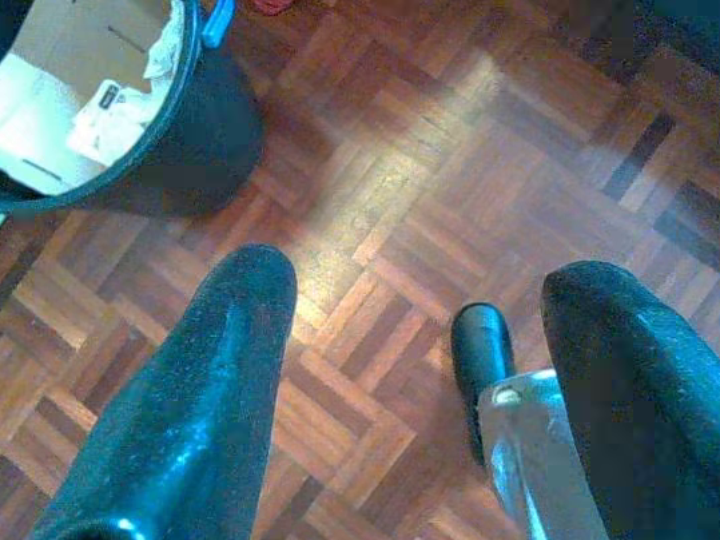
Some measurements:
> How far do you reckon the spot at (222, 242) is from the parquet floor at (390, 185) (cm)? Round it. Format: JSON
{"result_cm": 23}
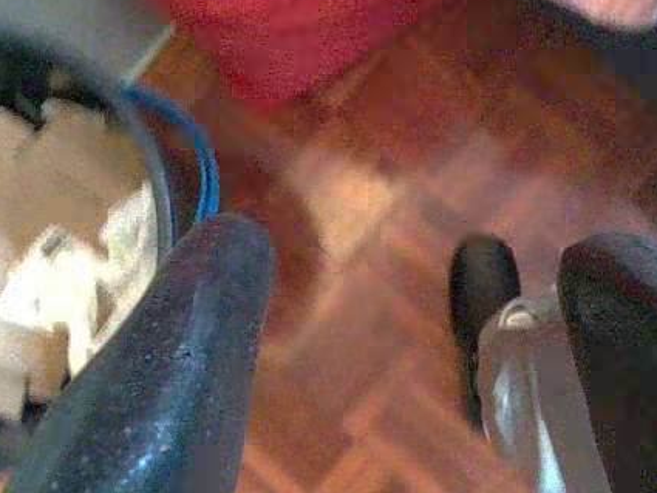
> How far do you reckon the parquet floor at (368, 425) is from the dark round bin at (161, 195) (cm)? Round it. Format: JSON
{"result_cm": 35}
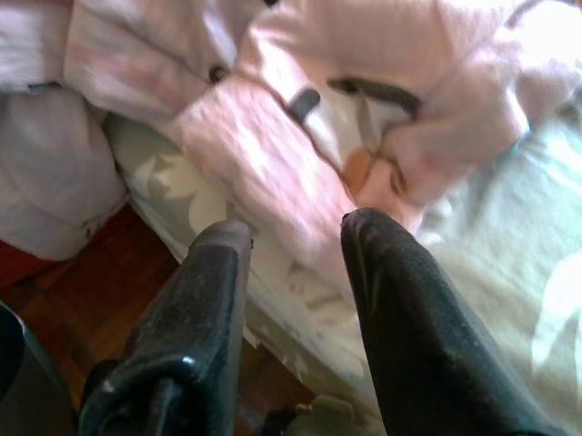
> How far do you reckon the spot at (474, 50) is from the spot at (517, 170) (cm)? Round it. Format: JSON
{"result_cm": 10}
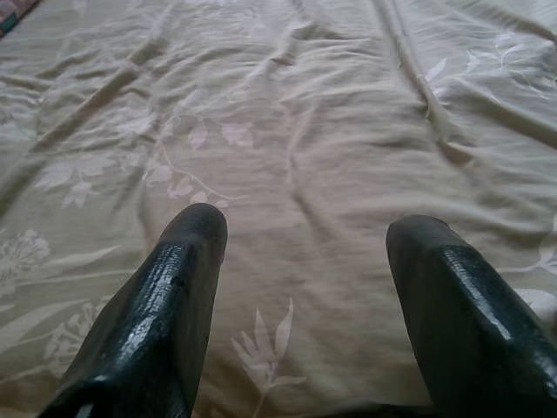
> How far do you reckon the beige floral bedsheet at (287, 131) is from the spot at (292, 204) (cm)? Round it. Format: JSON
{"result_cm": 9}
